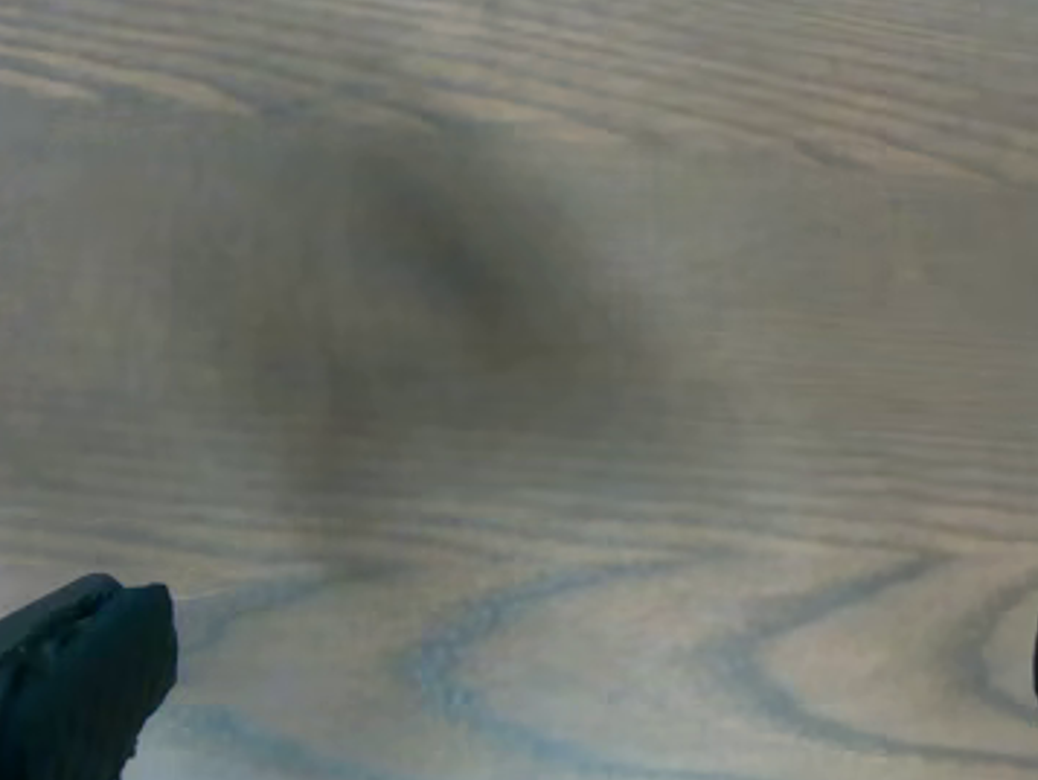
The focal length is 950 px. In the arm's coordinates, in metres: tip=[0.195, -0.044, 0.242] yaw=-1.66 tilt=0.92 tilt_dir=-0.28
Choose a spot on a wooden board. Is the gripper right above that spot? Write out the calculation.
Wooden board: pixel (617, 234)
Where the gripper would land: (428, 706)
Offset right in the picture ≈ 0.064 m
Offset up in the picture ≈ 0.187 m
Picture right, in the arm's axes = (cos(yaw), sin(yaw)) = (cos(-1.66), sin(-1.66)) = (-0.089, -0.996)
Picture up, in the arm's axes = (-sin(yaw), cos(yaw)) = (0.996, -0.089)
Move = offset right × picture right + offset up × picture up = 0.064 × (-0.089, -0.996) + 0.187 × (0.996, -0.089) = (0.181, -0.080) m
New position = tip + move = (0.195, -0.044) + (0.181, -0.080) = (0.376, -0.124) m
Length of the move = √(0.181² + (-0.080)²) = 0.198 m
Lined up (within 0.02 m)? 0.198 ≥ 0.02, so no
